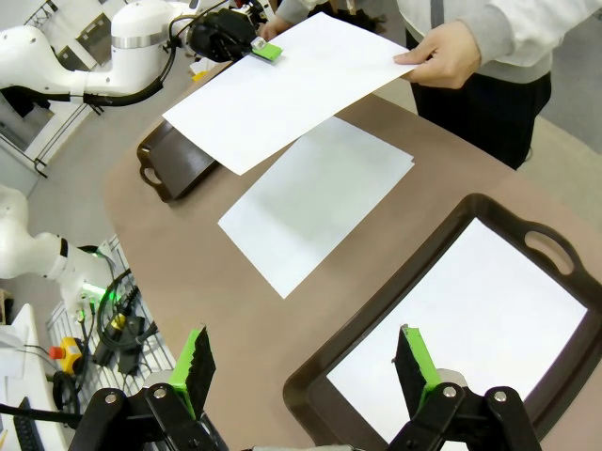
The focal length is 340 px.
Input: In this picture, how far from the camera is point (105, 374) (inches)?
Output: 28.1
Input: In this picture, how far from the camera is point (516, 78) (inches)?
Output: 19.0
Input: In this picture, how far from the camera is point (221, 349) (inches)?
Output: 19.6
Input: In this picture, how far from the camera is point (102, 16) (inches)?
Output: 110.8
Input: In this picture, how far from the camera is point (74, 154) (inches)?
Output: 120.3
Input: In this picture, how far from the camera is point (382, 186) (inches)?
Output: 20.5
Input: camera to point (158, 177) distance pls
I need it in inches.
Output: 29.3
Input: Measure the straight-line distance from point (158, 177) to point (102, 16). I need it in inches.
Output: 145.5
